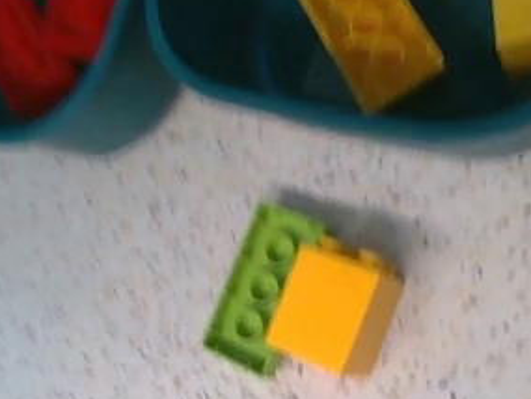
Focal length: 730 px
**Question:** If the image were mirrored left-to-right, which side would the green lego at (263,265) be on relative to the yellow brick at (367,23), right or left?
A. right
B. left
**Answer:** A.

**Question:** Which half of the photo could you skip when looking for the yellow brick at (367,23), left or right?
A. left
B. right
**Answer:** A.

